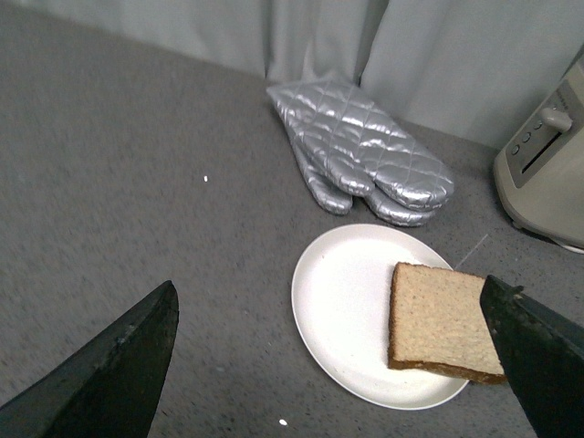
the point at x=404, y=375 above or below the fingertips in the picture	below
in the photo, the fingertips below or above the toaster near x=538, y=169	below
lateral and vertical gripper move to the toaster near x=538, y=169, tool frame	right by 28.9 cm / down by 9.3 cm
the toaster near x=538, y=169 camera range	43.6 cm
